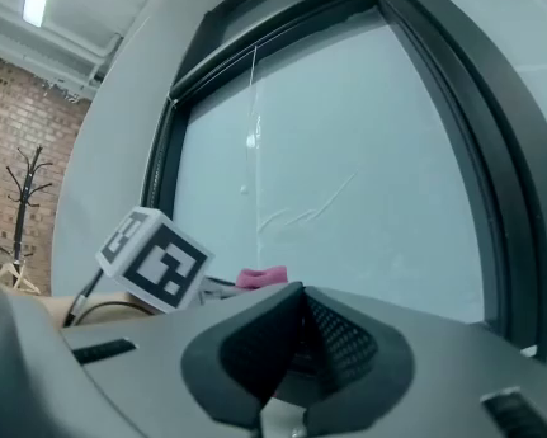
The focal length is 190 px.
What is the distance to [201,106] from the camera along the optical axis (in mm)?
672

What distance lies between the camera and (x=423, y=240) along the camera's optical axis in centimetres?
23.0

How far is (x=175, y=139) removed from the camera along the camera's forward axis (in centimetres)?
66.9

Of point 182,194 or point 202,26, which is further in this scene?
point 202,26

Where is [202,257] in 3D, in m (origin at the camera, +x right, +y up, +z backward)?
(-0.061, -0.033, -0.163)

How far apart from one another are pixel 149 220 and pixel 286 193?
275 millimetres

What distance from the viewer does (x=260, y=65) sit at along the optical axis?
1.641ft

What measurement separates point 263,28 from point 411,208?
588 millimetres

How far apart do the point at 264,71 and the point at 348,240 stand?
53.9 centimetres

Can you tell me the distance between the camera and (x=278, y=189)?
15.50 inches

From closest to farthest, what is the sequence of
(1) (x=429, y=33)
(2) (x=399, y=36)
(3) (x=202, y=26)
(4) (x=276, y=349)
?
(4) (x=276, y=349)
(1) (x=429, y=33)
(2) (x=399, y=36)
(3) (x=202, y=26)

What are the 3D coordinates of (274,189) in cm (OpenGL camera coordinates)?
(0.2, 6.1, -40.0)

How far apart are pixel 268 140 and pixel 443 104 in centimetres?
36.0

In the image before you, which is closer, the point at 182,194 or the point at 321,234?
the point at 321,234

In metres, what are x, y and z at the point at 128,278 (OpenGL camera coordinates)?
(-0.104, -0.045, -0.123)

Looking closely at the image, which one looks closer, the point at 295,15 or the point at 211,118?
the point at 295,15

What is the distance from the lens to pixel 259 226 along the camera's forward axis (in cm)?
41.1

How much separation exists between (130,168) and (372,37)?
2.762 feet

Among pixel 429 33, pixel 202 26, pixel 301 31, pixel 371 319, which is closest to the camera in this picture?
pixel 371 319

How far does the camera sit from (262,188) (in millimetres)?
421

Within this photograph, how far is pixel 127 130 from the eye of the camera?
584mm

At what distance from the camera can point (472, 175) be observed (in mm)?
166

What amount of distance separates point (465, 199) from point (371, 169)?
6.11 inches
